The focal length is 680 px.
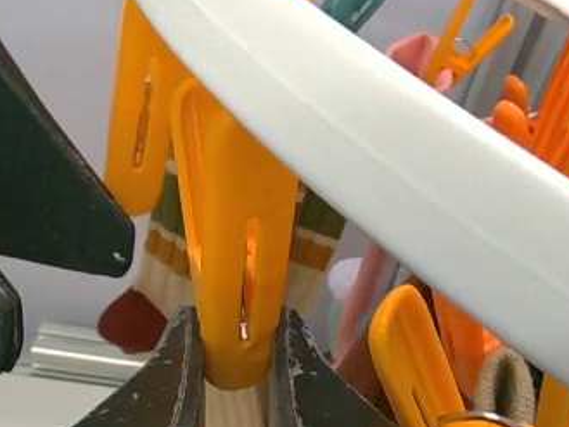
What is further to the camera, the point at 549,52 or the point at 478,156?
the point at 549,52

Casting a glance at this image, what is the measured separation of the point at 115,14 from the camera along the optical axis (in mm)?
456

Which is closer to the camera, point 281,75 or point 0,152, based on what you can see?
point 281,75

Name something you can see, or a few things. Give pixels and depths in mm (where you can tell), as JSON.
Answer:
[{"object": "white hanger", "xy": [400, 144]}, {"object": "orange clip", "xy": [236, 230], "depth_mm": 112}]

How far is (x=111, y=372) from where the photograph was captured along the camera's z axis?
1.830ft

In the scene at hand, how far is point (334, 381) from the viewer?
0.10 metres

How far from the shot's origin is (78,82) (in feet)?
1.57

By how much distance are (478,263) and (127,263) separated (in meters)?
0.10

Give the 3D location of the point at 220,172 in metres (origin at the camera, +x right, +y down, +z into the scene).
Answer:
(-0.010, -0.007, 0.108)

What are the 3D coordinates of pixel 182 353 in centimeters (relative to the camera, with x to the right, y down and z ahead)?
(-1.7, 2.4, 11.3)

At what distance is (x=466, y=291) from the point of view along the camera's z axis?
0.08 meters

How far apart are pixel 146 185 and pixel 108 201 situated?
0.02m

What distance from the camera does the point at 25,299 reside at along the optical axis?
57.1 cm

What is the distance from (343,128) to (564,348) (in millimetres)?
35

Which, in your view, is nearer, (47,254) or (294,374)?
(294,374)

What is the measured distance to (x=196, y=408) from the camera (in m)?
0.09

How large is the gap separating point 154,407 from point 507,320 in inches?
1.84

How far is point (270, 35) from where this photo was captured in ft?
0.29
